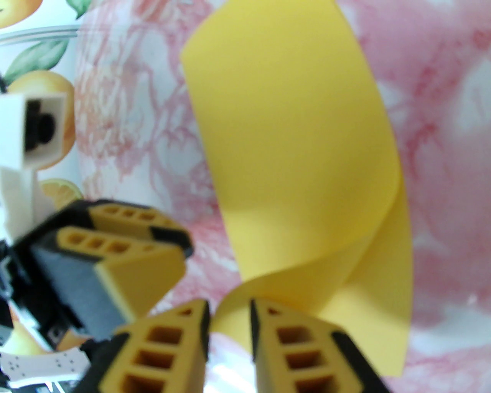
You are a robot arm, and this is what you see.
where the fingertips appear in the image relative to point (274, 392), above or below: above
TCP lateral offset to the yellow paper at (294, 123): 2.3 cm to the right
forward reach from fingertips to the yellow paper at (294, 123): 4.4 cm
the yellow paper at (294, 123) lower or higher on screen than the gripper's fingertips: higher
